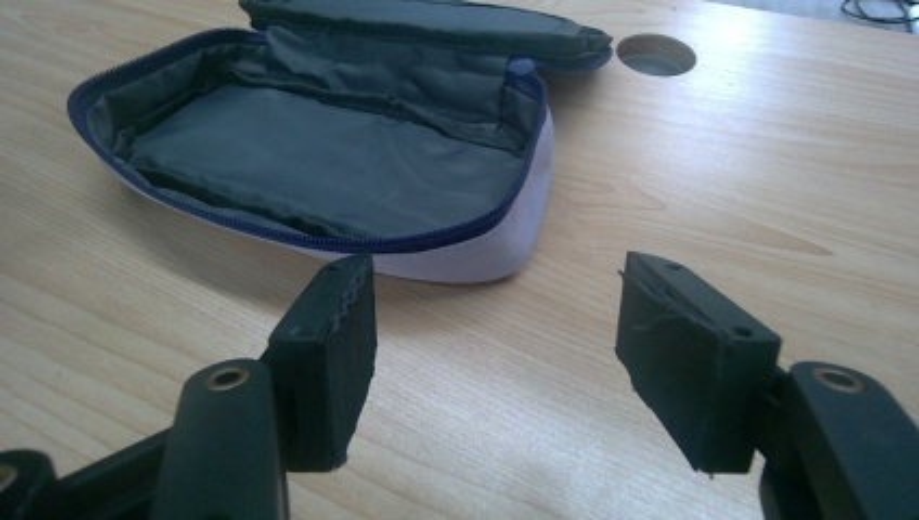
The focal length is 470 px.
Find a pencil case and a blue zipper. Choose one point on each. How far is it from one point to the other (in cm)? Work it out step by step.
Pencil case: at (339, 128), depth ≈ 25.4 cm
Blue zipper: at (148, 63), depth ≈ 23.4 cm
Gap across the image ≈ 9.5 cm
Depth gap = 25.4 - 23.4 = 2.0 cm
Total distance = √(gap across the image² + depth gap²) = √(9.5² + 2.0²) = 9.7 cm
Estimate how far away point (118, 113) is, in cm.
23.0
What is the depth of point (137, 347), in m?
0.19
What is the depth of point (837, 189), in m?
0.23
